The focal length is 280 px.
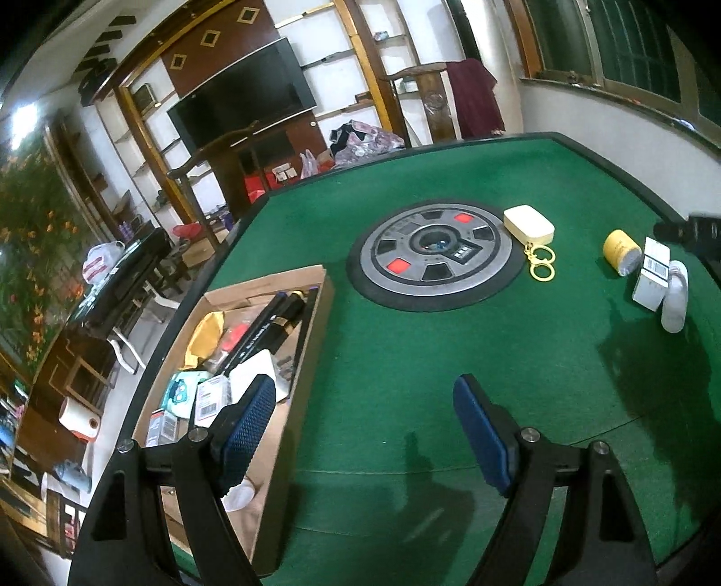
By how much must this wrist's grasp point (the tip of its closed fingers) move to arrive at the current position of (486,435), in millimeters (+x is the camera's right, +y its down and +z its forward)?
(40, 6, -55)

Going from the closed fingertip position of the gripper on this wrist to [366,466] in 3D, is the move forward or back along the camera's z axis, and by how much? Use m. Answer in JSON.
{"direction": "forward", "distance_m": 0.049}

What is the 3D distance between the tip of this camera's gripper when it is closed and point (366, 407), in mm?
96

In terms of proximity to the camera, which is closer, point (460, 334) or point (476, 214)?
point (460, 334)

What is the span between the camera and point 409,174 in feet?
1.686

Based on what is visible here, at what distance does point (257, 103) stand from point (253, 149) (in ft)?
3.871

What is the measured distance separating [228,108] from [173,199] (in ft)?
3.695

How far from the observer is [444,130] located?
1.058 metres

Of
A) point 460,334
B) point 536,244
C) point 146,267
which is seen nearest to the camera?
point 460,334

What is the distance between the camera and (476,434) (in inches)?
3.29

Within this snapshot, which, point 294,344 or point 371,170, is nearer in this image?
point 294,344

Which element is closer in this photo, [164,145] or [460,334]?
[460,334]

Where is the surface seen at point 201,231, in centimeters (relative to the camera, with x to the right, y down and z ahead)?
(-148.0, -68.9, 218.6)

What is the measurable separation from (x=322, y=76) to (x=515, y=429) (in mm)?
2360

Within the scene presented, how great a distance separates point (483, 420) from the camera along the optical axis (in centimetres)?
7.9

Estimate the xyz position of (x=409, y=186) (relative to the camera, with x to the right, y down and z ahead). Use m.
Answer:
(0.087, -0.219, 0.472)

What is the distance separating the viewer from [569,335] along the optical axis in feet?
0.622

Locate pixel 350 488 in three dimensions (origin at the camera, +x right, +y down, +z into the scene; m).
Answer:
(-0.008, 0.132, 0.170)

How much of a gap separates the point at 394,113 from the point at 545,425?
2206mm

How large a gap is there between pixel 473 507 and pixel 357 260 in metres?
0.302

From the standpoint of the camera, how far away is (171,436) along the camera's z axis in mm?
226

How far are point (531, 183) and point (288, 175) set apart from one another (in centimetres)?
221.1

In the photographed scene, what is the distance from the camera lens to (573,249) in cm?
25.0

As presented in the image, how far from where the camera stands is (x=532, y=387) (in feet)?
0.578

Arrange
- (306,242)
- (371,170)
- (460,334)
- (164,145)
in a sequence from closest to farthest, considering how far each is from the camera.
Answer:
1. (460,334)
2. (306,242)
3. (371,170)
4. (164,145)

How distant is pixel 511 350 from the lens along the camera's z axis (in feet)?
0.671

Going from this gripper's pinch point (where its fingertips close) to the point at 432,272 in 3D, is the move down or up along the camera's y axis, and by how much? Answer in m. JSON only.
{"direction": "up", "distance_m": 0.072}
